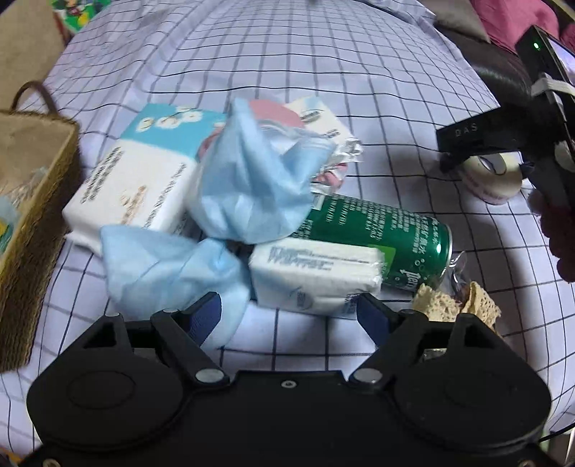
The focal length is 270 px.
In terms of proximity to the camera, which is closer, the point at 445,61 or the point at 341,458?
the point at 341,458

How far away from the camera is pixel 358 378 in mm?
58

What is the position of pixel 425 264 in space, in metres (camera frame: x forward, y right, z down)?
(0.153, 0.085, 0.020)

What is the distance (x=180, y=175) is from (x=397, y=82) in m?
0.294

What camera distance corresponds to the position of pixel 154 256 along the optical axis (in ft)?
0.435

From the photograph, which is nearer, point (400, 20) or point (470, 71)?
point (470, 71)

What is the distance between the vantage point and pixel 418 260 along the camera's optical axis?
15.4cm

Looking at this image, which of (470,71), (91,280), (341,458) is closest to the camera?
(341,458)

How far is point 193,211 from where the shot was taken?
0.151m

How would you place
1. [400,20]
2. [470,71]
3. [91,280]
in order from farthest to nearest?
[400,20] → [470,71] → [91,280]

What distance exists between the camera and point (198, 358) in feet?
0.219

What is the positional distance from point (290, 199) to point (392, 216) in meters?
0.074

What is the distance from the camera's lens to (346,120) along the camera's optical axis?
0.268 m

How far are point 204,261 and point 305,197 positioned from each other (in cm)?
6.7

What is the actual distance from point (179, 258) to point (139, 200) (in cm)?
6.0

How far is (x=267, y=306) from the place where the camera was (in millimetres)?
174

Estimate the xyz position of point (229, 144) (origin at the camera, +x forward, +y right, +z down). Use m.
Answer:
(0.133, -0.032, -0.047)

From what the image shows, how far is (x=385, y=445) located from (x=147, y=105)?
29.2 centimetres

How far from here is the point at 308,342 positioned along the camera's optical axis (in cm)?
16.8

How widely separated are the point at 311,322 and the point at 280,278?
51 millimetres

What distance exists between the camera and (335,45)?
331 millimetres

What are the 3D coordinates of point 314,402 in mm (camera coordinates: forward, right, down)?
(52, 5, 38)

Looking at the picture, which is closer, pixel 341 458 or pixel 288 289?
pixel 341 458
